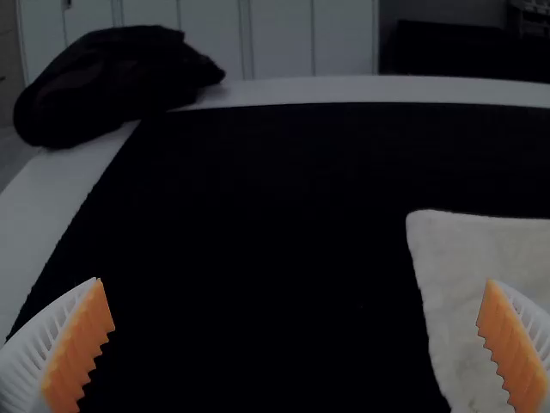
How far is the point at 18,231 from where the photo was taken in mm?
398

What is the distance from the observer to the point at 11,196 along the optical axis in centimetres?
45.3

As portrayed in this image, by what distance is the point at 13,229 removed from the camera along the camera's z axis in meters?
0.401

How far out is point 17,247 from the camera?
14.89 inches

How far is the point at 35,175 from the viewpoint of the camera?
49.5 cm

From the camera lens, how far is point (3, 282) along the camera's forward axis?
0.336m

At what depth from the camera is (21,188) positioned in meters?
0.470
